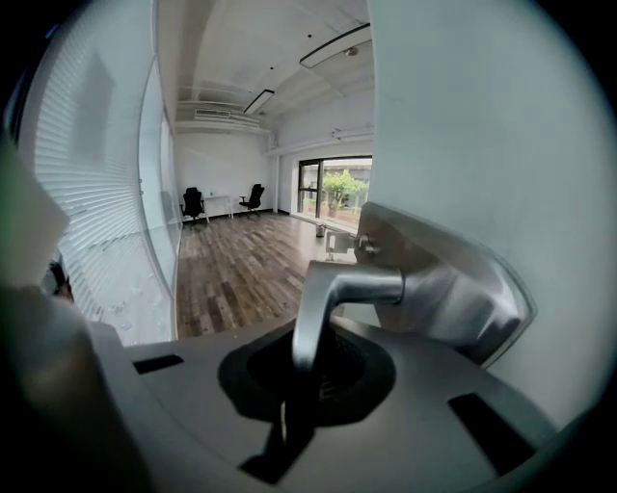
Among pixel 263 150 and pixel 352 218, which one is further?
pixel 263 150

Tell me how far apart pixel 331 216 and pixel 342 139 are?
2010mm

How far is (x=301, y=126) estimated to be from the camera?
336.4cm

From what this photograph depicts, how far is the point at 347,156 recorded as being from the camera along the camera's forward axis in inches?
120.28

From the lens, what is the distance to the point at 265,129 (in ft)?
12.966

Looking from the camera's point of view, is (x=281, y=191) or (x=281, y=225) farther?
(x=281, y=191)

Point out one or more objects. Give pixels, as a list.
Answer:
- lever handle (339, 286)

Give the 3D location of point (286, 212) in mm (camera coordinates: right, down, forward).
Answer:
(-819, -1144, 5209)

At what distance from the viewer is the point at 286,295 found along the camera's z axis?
4.781 ft

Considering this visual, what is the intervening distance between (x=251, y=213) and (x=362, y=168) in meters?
3.885

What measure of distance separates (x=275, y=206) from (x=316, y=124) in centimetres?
307.9

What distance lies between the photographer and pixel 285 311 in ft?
4.118

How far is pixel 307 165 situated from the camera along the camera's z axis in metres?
4.150

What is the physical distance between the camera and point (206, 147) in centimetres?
338.1

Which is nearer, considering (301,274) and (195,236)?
(301,274)

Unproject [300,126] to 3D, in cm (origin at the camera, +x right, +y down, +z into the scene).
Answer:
(-24.7, -324.8, 339.1)

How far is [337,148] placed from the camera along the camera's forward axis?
306.5 centimetres

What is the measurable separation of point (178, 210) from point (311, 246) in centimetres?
379.4
